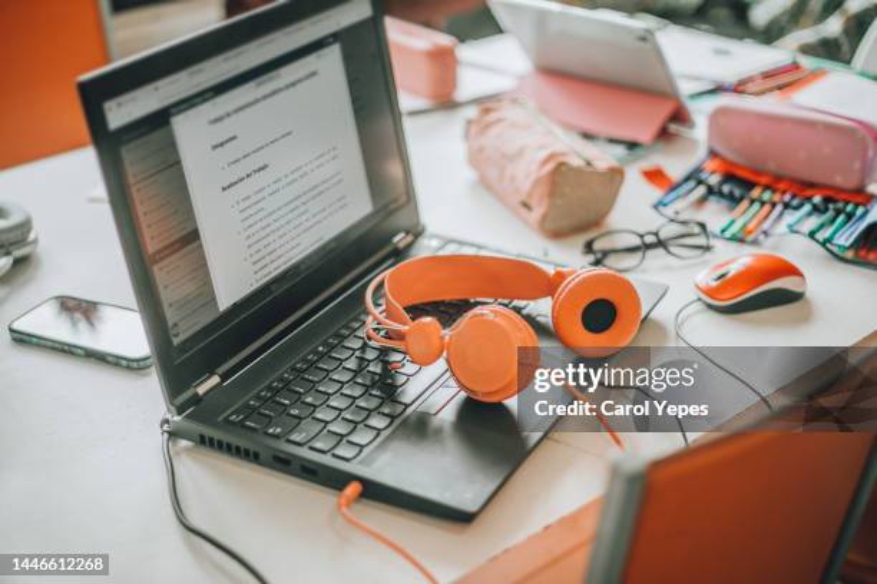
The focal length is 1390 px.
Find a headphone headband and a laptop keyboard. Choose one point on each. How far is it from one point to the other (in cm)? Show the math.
Headphone headband: pixel (460, 281), depth ≈ 112.1 cm
Laptop keyboard: pixel (347, 385), depth ≈ 102.5 cm
Offset in the image plane ≈ 11.5 cm
Depth offset = 112.1 - 102.5 = 9.6 cm
Distance = sqrt(offset in the image plane^2 + depth offset^2) = sqrt(11.5^2 + 9.6^2) = 15.0 cm
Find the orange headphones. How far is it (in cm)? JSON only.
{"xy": [497, 327], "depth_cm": 98.5}
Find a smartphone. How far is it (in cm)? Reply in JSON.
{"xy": [86, 331], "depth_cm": 112.5}
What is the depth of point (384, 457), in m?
0.959
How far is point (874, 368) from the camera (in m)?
0.871
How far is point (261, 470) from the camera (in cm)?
97.8
